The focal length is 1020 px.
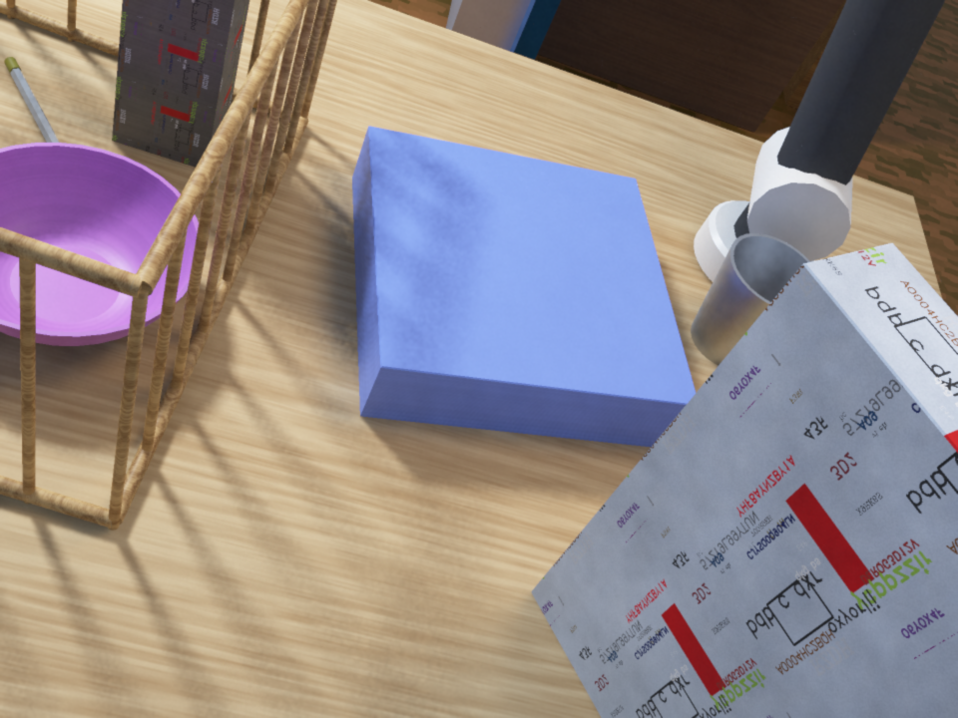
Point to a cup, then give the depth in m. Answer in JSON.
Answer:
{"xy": [736, 298], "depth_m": 0.754}

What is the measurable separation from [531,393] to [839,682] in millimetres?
283

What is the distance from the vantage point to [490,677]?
0.58 meters

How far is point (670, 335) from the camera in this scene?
728 millimetres

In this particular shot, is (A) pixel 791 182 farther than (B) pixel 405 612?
Yes

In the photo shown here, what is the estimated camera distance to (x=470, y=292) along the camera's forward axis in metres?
0.69

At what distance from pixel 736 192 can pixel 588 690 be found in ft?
1.78

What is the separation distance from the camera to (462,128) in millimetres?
888

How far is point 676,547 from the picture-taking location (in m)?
0.50

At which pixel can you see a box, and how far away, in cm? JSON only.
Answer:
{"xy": [510, 295], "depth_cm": 70.0}

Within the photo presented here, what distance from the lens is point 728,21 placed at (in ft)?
6.81

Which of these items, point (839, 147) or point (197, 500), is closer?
point (197, 500)

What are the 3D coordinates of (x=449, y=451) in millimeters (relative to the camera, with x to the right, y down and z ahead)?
(-19, 61, 672)

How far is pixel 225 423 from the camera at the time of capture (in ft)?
2.06

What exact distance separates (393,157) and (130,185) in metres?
0.19

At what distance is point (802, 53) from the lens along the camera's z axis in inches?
83.24

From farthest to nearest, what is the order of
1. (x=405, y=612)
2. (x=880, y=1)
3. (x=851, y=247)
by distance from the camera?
(x=851, y=247) → (x=880, y=1) → (x=405, y=612)

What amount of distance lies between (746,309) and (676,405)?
0.368 feet

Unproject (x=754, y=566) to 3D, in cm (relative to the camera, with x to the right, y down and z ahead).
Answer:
(12.5, 9.4, 46.1)
